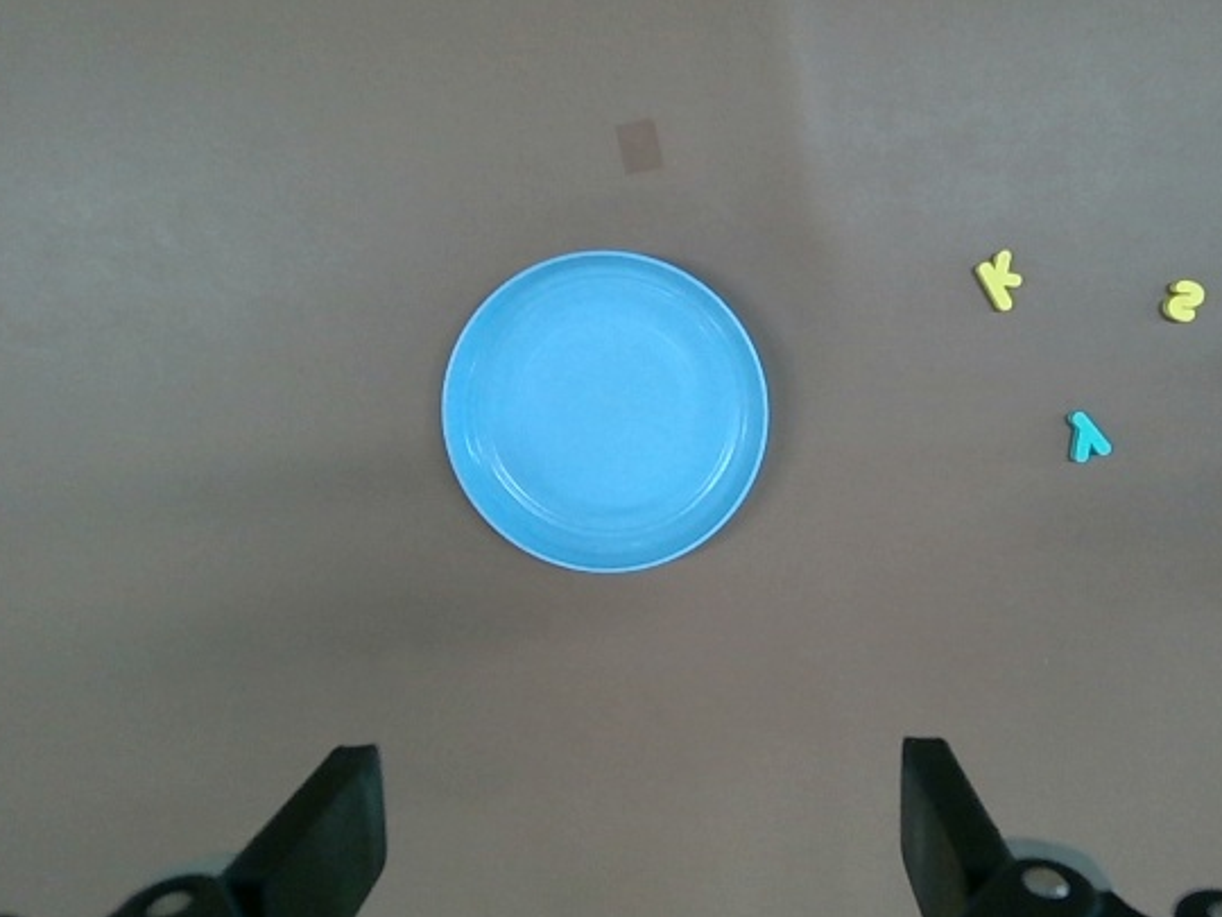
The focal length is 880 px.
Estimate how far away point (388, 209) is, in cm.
53.3
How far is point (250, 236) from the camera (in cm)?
53.4
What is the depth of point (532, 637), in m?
0.577
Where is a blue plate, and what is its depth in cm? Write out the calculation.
Position in the image: (607, 406)
Endpoints: (444, 412), (768, 412)
Apparent size = 768 - 444 = 324 px
Real size ≈ 19.6 cm
Distance = focal length * real size / apparent size = 880 * 19.6 / 324 = 53.2 cm
